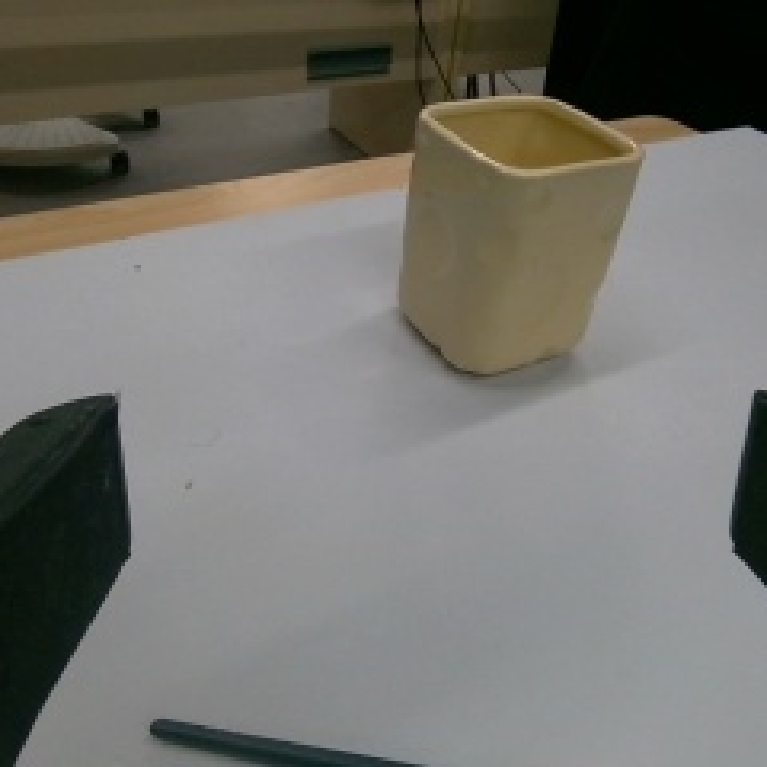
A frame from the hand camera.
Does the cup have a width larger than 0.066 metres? yes
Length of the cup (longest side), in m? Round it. 0.14
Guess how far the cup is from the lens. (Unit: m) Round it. 0.27
